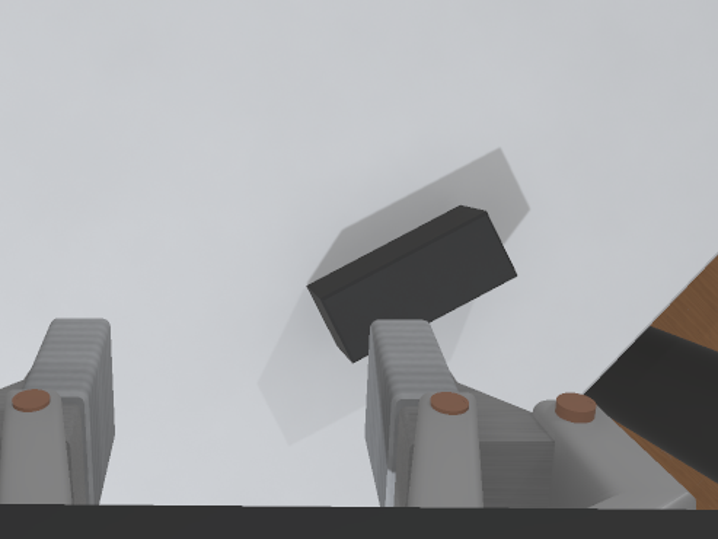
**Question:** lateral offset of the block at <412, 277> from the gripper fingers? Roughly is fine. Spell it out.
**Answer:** right by seven centimetres

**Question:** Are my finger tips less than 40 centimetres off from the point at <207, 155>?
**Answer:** yes

